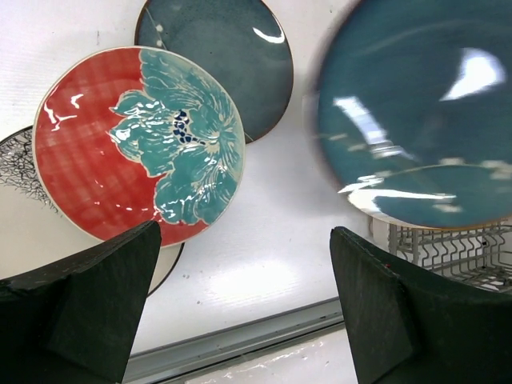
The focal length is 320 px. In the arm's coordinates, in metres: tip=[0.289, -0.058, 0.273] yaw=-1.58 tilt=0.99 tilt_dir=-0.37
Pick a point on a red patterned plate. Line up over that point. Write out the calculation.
Red patterned plate: pixel (138, 142)
Going straight down, the gripper lands at: (152, 211)
Offset right in the image ≈ -0.018 m
Offset up in the image ≈ 0.077 m
Image right, in the arm's axes = (cos(yaw), sin(yaw)) = (cos(-1.58), sin(-1.58)) = (-0.009, -1.000)
Image up, in the arm's axes = (-sin(yaw), cos(yaw)) = (1.000, -0.009)
Move = offset right × image right + offset up × image up = -0.018 × (-0.009, -1.000) + 0.077 × (1.000, -0.009) = (0.077, 0.017) m
New position = tip + move = (0.289, -0.058) + (0.077, 0.017) = (0.366, -0.041) m
Length of the move = √(0.077² + 0.017²) = 0.079 m
Lined up before the move (within 0.02 m)? 0.079 ≥ 0.02, so no
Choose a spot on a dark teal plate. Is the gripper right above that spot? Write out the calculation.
Dark teal plate: pixel (234, 38)
Going straight down, the gripper lands at: (152, 211)
Offset right in the image ≈ 0.104 m
Offset up in the image ≈ 0.230 m
Image right, in the arm's axes = (cos(yaw), sin(yaw)) = (cos(-1.58), sin(-1.58)) = (-0.009, -1.000)
Image up, in the arm's axes = (-sin(yaw), cos(yaw)) = (1.000, -0.009)
Move = offset right × image right + offset up × image up = 0.104 × (-0.009, -1.000) + 0.230 × (1.000, -0.009) = (0.229, -0.106) m
New position = tip + move = (0.289, -0.058) + (0.229, -0.106) = (0.518, -0.164) m
Length of the move = √(0.229² + (-0.106)²) = 0.252 m
Lined up (within 0.02 m)? 0.252 ≥ 0.02, so no
